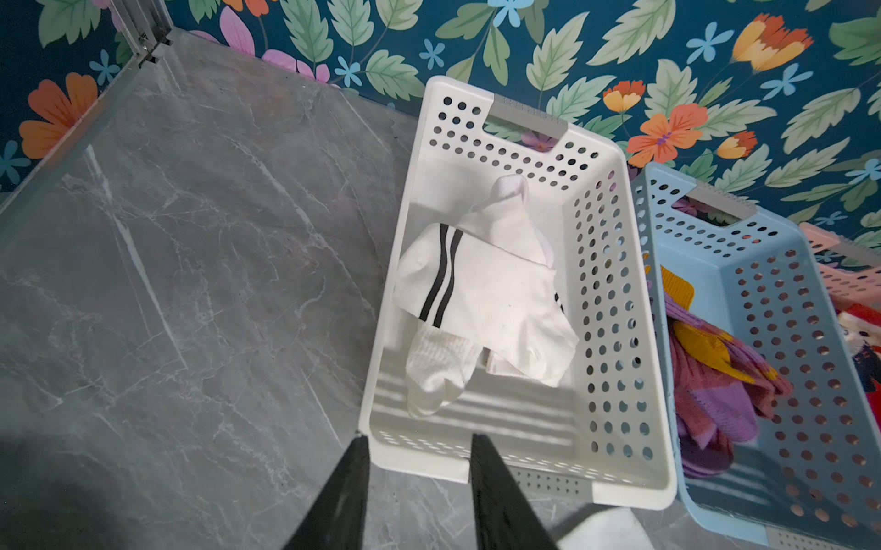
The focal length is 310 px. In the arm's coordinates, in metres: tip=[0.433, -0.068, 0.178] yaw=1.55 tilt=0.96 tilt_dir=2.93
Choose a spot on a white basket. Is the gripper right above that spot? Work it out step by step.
White basket: at (579, 436)
Spot straight below the gripper: (386, 447)
Offset right in the picture ≈ 0.184 m
Offset up in the picture ≈ 0.006 m
Picture right, in the arm's axes = (cos(yaw), sin(yaw)) = (cos(1.55), sin(1.55)) = (0.021, 1.000)
Picture up, in the arm's axes = (-sin(yaw), cos(yaw)) = (-1.000, 0.021)
Move = offset right × picture right + offset up × picture up = 0.184 × (0.021, 1.000) + 0.006 × (-1.000, 0.021) = (-0.002, 0.184) m
Target = tip + move = (0.433, -0.068) + (-0.002, 0.184) = (0.431, 0.116) m
Length of the move = √((-0.002)² + 0.184²) = 0.184 m
Lined up (within 0.02 m)? 0.184 ≥ 0.02, so no
